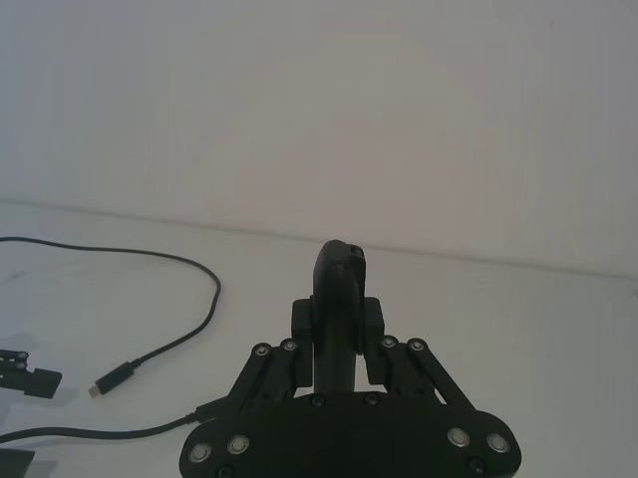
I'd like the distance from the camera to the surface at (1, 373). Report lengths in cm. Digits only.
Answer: 27.0
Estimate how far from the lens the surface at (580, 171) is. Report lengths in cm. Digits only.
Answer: 46.0
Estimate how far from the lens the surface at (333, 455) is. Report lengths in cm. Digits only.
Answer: 9.6
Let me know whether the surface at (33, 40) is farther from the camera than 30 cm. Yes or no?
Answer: Yes.
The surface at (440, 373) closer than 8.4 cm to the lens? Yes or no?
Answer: No.
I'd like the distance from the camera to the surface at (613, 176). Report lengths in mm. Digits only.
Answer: 453
